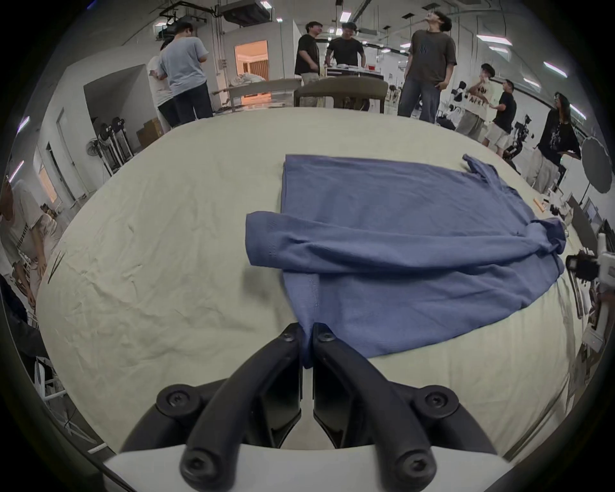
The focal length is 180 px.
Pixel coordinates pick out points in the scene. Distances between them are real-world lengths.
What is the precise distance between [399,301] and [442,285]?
0.061 meters

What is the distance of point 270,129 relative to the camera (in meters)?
0.435

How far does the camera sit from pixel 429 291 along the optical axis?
0.533 feet

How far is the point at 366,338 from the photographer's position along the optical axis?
13.8 cm

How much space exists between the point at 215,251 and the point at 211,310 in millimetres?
67

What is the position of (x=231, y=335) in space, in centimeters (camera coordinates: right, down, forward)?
(-6.4, 7.5, 13.2)

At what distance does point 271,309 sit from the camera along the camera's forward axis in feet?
0.484

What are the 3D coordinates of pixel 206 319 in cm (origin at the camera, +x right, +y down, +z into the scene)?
(-9.1, 6.6, 13.8)

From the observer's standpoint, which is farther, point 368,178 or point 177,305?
point 368,178

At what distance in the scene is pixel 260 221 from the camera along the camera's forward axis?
172 millimetres

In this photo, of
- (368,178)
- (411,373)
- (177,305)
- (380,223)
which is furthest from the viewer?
(368,178)

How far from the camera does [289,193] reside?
9.37 inches

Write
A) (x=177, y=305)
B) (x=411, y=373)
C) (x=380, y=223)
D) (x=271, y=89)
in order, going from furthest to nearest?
1. (x=271, y=89)
2. (x=380, y=223)
3. (x=177, y=305)
4. (x=411, y=373)

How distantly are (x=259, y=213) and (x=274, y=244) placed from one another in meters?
0.036

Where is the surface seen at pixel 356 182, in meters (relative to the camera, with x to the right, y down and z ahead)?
(0.073, -0.096, 0.256)

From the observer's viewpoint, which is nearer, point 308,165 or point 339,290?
point 339,290

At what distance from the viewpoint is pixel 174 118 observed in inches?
52.38

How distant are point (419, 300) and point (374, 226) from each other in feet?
0.317

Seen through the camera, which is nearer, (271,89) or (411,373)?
(411,373)

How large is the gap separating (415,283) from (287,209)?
170 millimetres

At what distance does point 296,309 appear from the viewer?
0.146 m

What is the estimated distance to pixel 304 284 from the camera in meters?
0.162

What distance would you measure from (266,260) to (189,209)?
0.543ft
